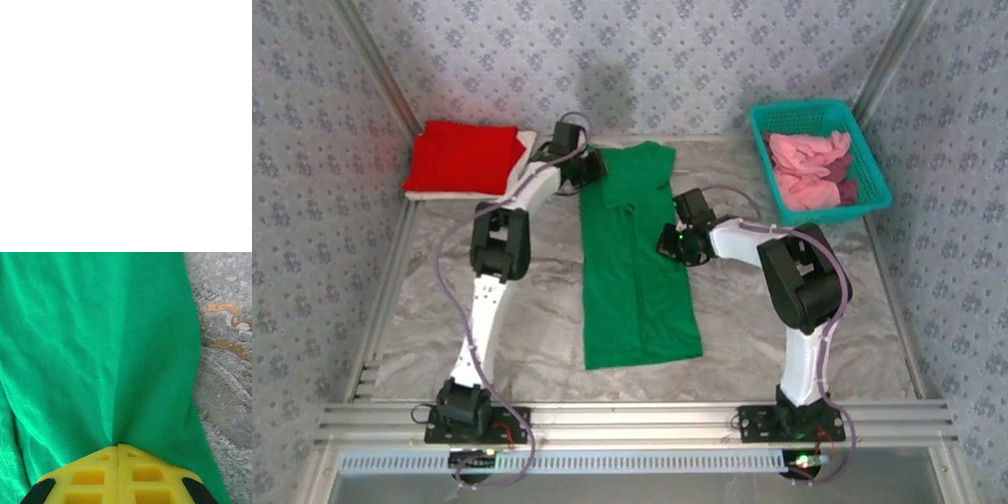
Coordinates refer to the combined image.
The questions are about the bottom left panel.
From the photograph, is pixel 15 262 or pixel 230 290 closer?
pixel 230 290

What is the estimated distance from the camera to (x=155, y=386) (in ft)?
0.284

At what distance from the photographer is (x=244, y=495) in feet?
0.246

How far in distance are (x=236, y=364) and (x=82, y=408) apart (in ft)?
0.225

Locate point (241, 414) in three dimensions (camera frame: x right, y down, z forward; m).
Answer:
(0.040, 0.013, 0.072)

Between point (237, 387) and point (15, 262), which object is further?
point (15, 262)

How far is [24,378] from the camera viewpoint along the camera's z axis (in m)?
0.110

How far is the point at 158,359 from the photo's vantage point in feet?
0.277

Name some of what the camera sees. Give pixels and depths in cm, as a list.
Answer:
- green shirt [79, 330]: 9.8 cm

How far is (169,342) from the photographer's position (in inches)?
3.20

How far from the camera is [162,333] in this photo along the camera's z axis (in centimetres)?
8.2

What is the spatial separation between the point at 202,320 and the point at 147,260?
3.1cm

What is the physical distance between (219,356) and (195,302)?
0.070 ft

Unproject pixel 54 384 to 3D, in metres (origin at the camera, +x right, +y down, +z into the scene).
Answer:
(-0.038, 0.003, 0.106)

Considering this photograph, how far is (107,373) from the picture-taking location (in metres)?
0.095

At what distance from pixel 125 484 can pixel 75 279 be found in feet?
0.288

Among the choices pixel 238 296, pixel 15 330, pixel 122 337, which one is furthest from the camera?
pixel 15 330

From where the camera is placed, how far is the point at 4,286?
11.4cm
